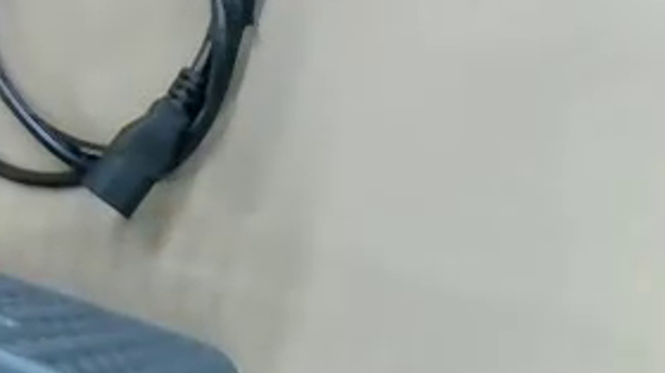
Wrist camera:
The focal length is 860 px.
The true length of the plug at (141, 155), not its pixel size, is 5.6cm.
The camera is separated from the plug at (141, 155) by 30.4cm.
